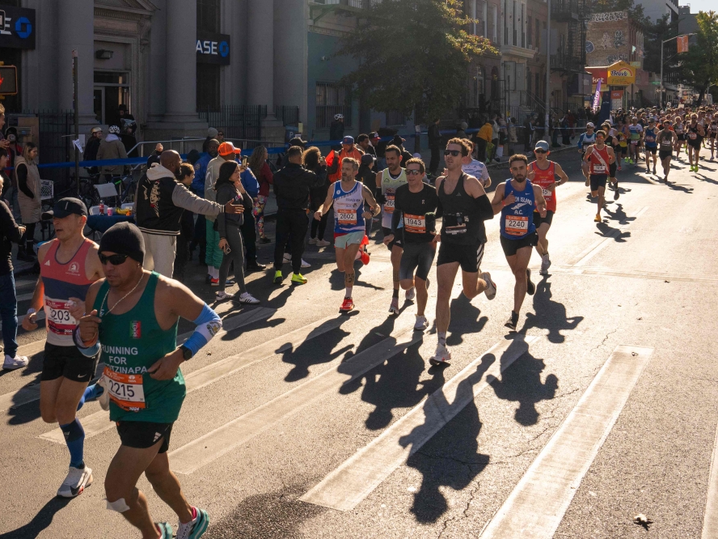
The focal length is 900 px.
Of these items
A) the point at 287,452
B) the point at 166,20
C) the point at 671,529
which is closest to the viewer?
the point at 671,529

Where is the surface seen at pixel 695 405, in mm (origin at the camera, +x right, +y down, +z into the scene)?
(2793, 1123, 7406)

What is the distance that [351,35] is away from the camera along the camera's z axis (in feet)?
109

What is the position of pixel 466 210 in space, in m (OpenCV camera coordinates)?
(1.05, -0.58, 8.83)

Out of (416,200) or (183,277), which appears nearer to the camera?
(416,200)

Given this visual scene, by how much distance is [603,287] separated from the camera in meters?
12.4

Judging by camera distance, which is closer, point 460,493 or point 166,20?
point 460,493

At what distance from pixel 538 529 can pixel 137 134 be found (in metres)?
23.0

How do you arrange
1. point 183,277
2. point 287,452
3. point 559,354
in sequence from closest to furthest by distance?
point 287,452, point 559,354, point 183,277

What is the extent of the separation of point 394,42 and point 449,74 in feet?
7.13

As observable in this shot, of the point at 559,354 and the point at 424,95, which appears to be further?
the point at 424,95

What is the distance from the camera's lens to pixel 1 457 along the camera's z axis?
20.7 ft

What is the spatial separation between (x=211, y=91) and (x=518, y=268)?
21.0 meters

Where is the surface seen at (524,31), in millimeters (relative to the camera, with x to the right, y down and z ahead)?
(11005, -15794, 59633)

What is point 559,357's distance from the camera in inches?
351

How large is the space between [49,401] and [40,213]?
9798mm

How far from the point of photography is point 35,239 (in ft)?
49.9

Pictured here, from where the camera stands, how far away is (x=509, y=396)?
25.2 feet

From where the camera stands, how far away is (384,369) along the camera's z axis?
854 centimetres

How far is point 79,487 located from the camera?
18.8 feet

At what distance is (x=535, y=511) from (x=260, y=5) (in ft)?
86.8

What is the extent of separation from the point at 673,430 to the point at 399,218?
4.18 m

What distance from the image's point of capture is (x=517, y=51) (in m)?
56.1
